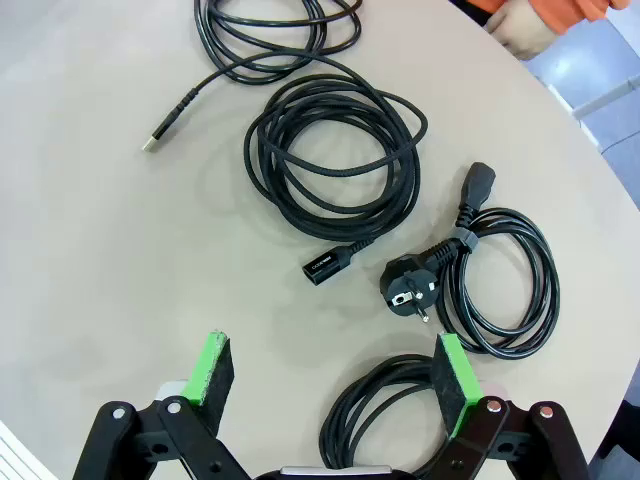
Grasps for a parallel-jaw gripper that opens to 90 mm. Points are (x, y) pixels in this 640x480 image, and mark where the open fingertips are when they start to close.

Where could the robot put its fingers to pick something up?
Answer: [[488, 301], [489, 371]]

